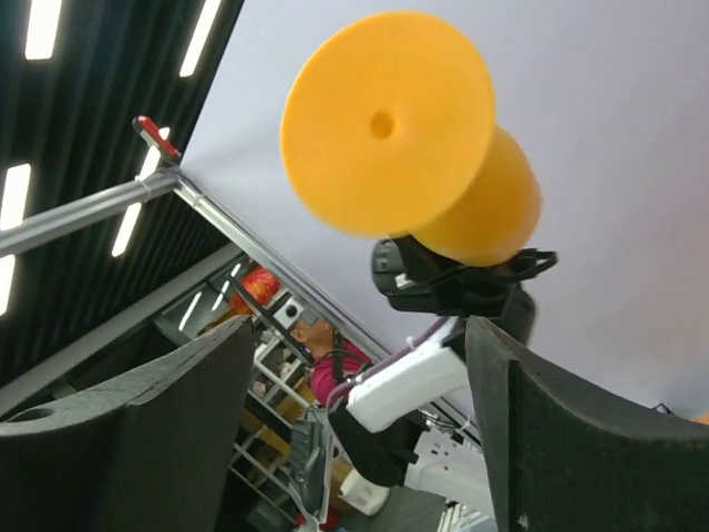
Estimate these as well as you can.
[INFO] the spot at x=33, y=51 depth value: 1.89 meters
[INFO] the spot at x=615, y=121 z distance from camera: 0.61 meters
[INFO] distance from camera to the spot at x=588, y=438: 0.06 meters
[INFO] deeper object, the spot at x=136, y=339 vs the spot at x=187, y=374: the spot at x=136, y=339
